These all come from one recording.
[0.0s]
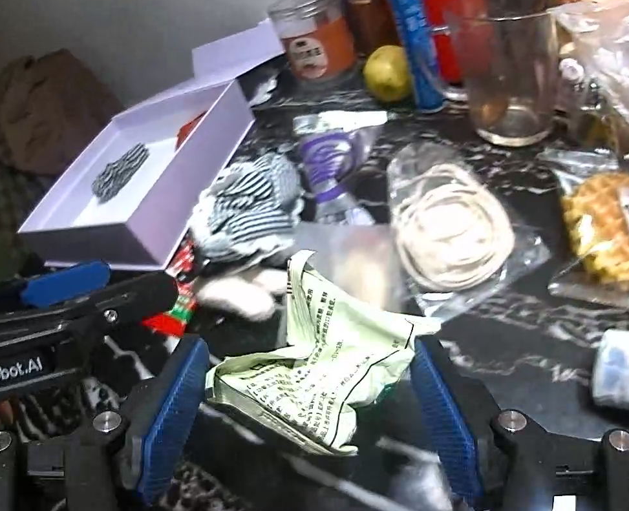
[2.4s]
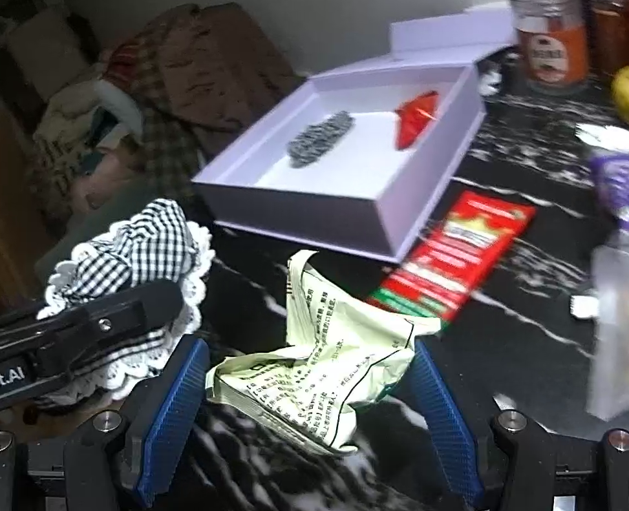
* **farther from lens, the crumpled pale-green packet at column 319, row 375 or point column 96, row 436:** crumpled pale-green packet at column 319, row 375
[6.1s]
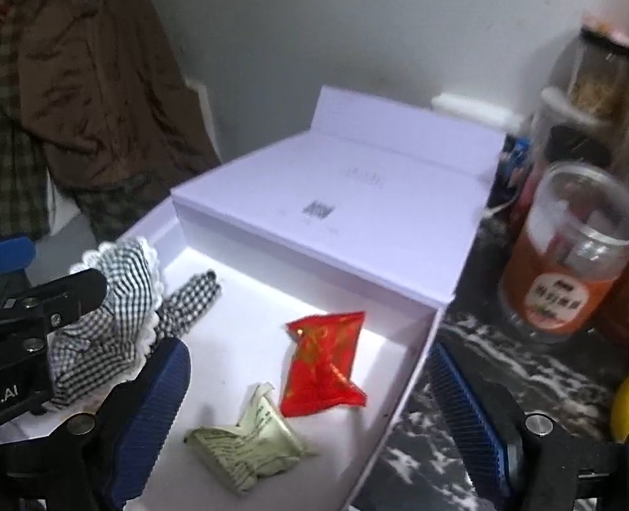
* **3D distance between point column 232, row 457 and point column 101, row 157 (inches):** 26
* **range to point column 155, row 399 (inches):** 3
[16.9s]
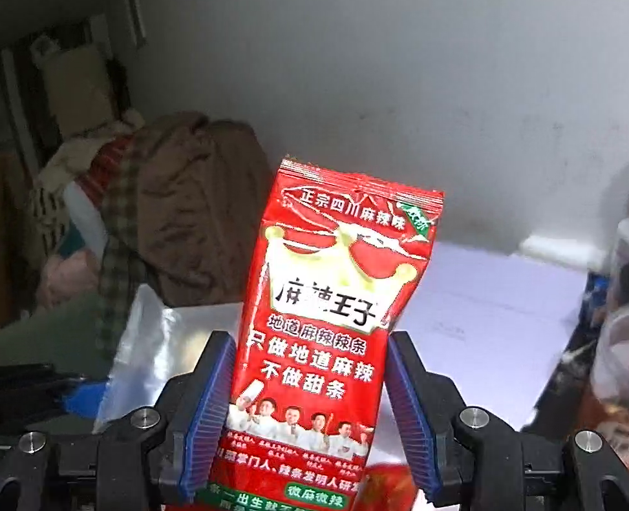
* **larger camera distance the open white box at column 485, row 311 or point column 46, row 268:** point column 46, row 268
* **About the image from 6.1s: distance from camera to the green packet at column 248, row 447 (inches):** 8
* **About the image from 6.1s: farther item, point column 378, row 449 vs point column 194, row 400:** point column 194, row 400
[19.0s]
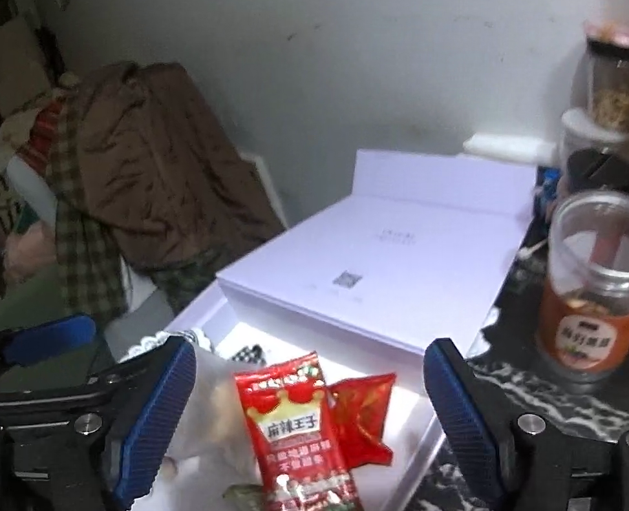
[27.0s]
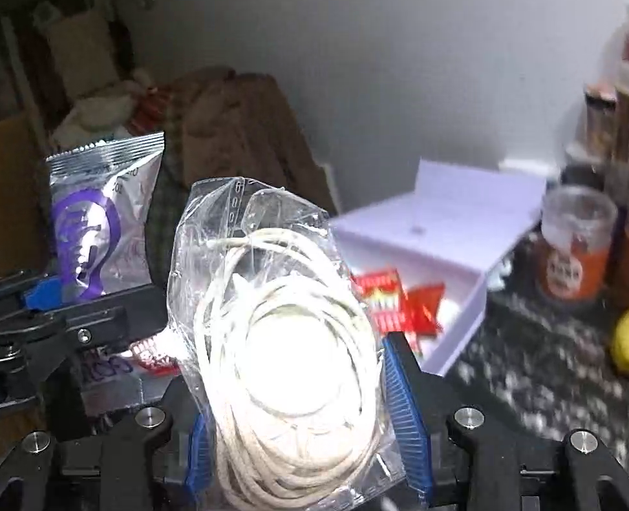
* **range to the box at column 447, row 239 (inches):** 17
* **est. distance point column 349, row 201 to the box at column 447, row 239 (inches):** 26
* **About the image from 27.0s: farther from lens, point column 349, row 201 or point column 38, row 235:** point column 38, row 235
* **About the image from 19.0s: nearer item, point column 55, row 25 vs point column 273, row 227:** point column 273, row 227
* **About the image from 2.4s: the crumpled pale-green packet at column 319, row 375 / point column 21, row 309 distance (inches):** 6
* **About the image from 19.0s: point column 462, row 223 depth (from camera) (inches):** 15
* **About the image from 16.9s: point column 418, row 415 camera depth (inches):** 3
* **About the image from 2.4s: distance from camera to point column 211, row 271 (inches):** 14
